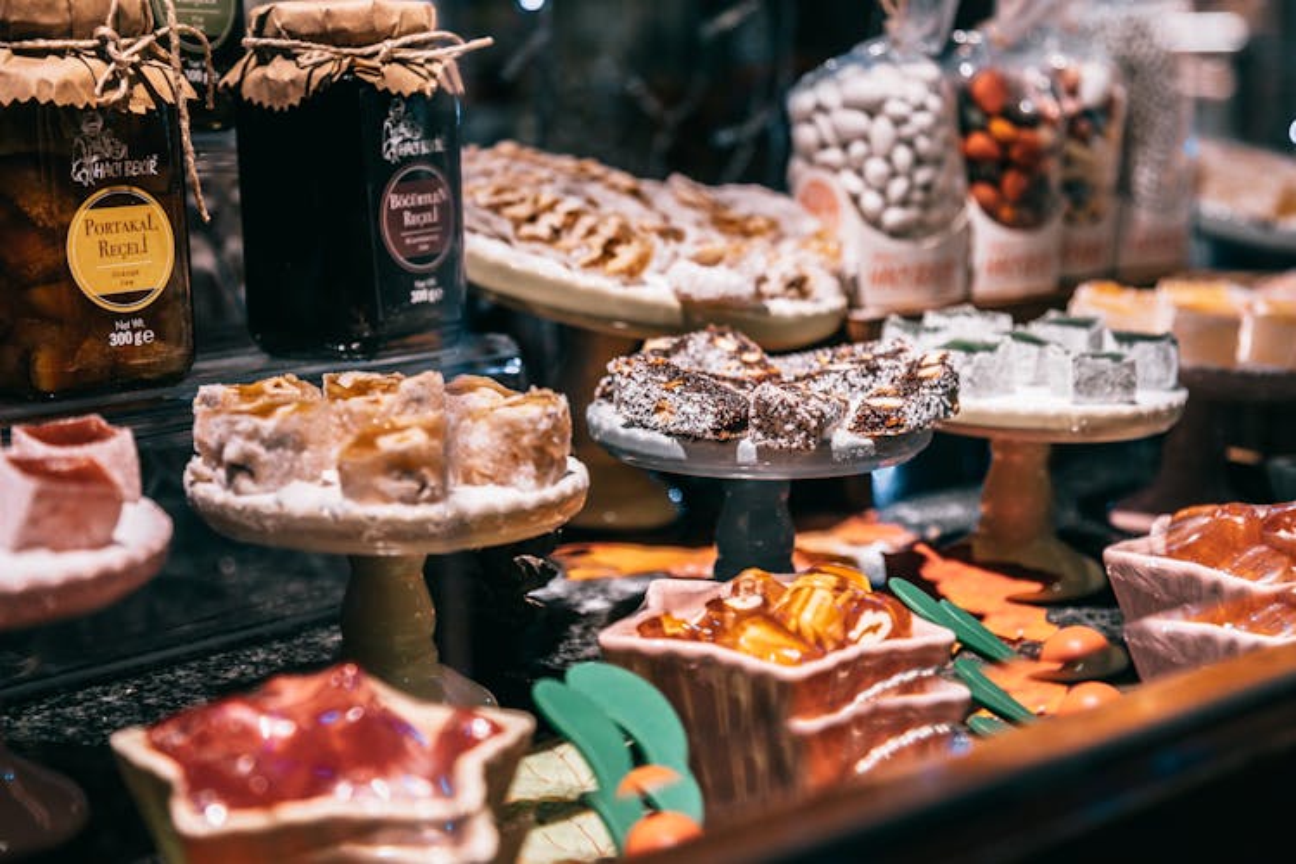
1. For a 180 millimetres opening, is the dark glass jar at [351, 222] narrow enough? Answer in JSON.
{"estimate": true}
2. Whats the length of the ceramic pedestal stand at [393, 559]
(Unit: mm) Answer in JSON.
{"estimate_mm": 132}
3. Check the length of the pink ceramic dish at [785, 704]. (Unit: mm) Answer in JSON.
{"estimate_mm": 127}
